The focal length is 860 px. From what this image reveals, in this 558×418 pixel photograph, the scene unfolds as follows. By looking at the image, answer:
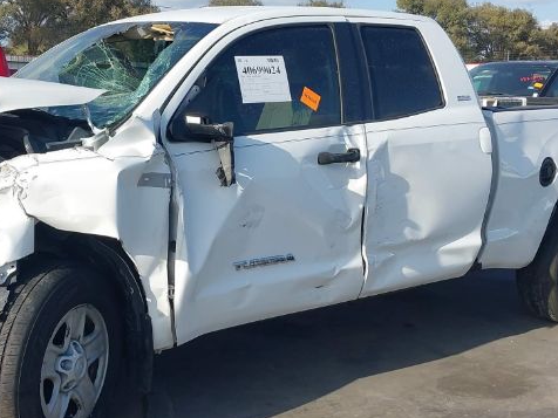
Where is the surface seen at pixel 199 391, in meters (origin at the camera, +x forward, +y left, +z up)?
(4.71, 0.43, -1.00)

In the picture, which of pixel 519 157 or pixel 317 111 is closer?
pixel 317 111

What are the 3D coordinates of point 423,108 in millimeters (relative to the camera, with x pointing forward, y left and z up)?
(5135, -841, 590)

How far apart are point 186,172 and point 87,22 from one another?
41.7 m

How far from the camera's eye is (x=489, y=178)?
533 centimetres

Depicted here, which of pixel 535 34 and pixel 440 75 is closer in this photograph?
pixel 440 75

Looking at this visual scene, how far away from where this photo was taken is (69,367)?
143 inches

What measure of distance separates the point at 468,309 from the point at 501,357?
1064 mm

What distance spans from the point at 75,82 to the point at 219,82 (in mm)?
900

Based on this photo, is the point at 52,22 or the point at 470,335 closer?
the point at 470,335

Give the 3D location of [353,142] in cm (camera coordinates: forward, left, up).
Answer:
(463, -39, 36)

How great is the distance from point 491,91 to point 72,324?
9.44m

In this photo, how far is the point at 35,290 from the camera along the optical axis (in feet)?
11.2

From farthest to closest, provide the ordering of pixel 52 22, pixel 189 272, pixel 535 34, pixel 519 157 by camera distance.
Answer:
1. pixel 535 34
2. pixel 52 22
3. pixel 519 157
4. pixel 189 272

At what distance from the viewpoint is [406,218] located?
194 inches

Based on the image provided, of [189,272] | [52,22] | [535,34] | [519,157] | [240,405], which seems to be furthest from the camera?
[535,34]

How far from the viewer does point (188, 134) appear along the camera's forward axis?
3908mm

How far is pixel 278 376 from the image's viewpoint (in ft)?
16.4

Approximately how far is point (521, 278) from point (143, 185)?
3.43m

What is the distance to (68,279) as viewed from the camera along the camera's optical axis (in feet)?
11.6

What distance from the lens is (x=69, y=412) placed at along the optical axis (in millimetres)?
3737

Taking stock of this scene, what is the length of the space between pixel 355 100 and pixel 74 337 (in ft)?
6.76

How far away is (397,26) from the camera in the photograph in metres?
5.25
